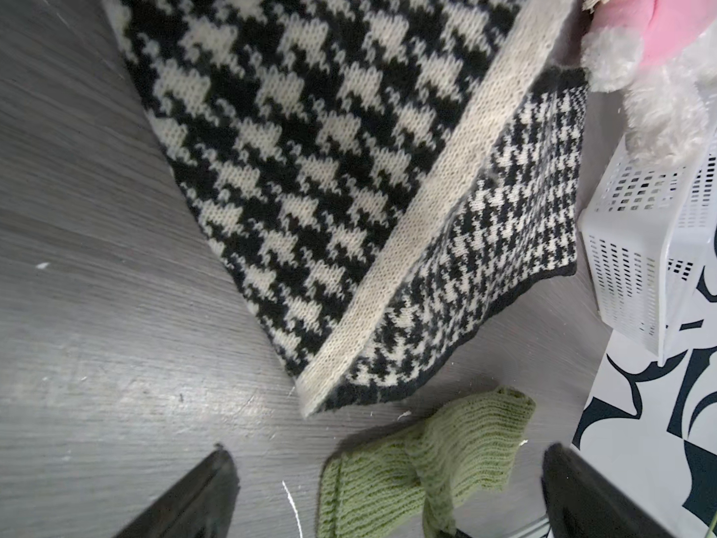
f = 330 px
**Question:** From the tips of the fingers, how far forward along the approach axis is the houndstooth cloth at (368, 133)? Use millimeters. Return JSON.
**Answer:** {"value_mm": 81}

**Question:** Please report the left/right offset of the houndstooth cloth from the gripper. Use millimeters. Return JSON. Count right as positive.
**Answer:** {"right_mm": -6}

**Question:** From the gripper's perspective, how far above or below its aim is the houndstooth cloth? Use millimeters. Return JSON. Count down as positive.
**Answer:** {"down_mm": -79}

